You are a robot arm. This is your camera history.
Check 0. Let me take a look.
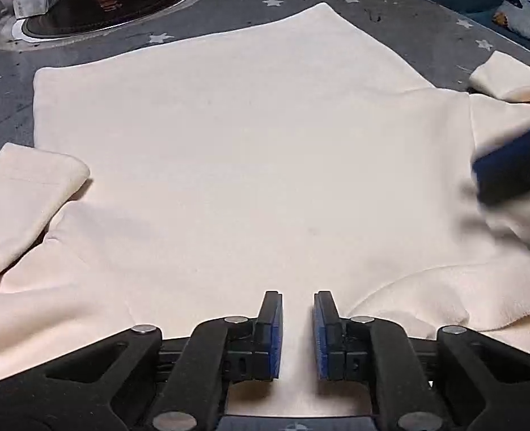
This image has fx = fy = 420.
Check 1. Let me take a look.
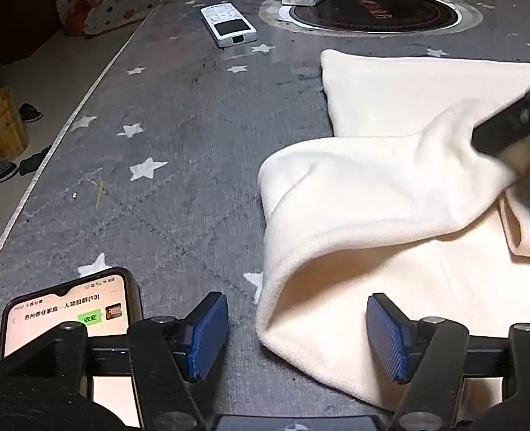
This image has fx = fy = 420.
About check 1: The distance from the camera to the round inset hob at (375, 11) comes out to 20.4 inches.
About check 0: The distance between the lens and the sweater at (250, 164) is 9.1 inches.
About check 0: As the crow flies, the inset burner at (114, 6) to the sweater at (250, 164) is 14.9 inches.
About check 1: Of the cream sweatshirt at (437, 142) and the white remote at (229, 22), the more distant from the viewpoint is the white remote.
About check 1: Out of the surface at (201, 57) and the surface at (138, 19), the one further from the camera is the surface at (138, 19).
